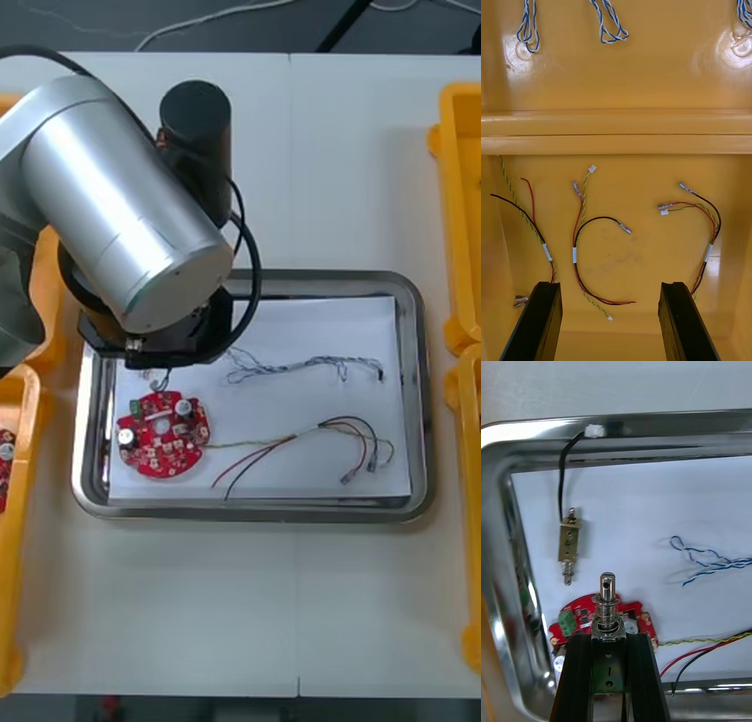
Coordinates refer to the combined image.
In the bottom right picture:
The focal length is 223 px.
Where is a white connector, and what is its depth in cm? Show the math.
Location: (596, 431)
Edge pixels: (584, 430), (605, 432)
Apparent size = √((605 - 584)² + (432 - 430)²) = 21 px
Physical size ≈ 1.1 cm
Depth = focal length × physical size / apparent size = 223 × 1.1 / 21 = 11.7 cm
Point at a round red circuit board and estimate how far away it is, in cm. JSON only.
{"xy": [574, 621], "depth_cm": 18.7}
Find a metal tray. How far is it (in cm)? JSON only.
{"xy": [650, 421], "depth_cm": 11.7}
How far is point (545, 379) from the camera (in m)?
0.137
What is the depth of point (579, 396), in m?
0.140
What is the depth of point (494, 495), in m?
0.147
